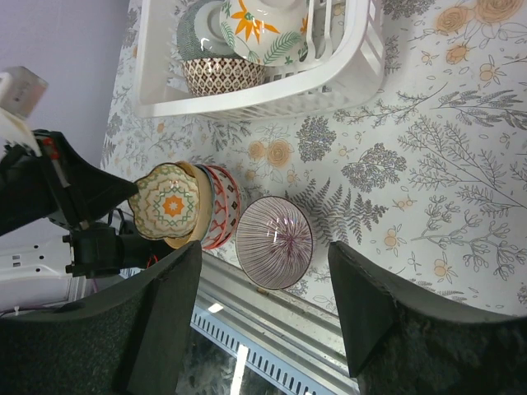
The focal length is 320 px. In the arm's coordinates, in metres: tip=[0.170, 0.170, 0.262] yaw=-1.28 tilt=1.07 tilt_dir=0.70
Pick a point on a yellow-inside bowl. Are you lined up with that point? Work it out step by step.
Yellow-inside bowl: pixel (198, 234)
Where the gripper would land if lowered vertically: (406, 229)
Error right in the image ≈ -0.215 m
Error up in the image ≈ -0.006 m
Image right, in the arm's axes = (cos(yaw), sin(yaw)) = (cos(-1.28), sin(-1.28)) = (0.287, -0.958)
Image up, in the arm's axes = (-sin(yaw), cos(yaw)) = (0.958, 0.287)
Move = error right · image right + error up · image up = -0.215 · (0.287, -0.958) + (-0.006) · (0.958, 0.287) = (-0.067, 0.204) m
Target = tip + move = (0.170, 0.170) + (-0.067, 0.204) = (0.103, 0.374) m
Length of the move = √((-0.067)² + 0.204²) = 0.215 m
Lined up (within 0.02 m)? 0.215 ≥ 0.02, so no
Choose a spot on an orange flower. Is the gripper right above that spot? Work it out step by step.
Orange flower: pixel (249, 24)
Where the gripper would land if lowered vertically: (406, 229)
Error right in the image ≈ -0.134 m
Error up in the image ≈ 0.234 m
Image right, in the arm's axes = (cos(yaw), sin(yaw)) = (cos(-1.28), sin(-1.28)) = (0.287, -0.958)
Image up, in the arm's axes = (-sin(yaw), cos(yaw)) = (0.958, 0.287)
Move = error right · image right + error up · image up = -0.134 · (0.287, -0.958) + 0.234 · (0.958, 0.287) = (0.186, 0.196) m
Target = tip + move = (0.170, 0.170) + (0.186, 0.196) = (0.356, 0.366) m
Length of the move = √(0.186² + 0.196²) = 0.270 m
Lined up (within 0.02 m)? 0.270 ≥ 0.02, so no
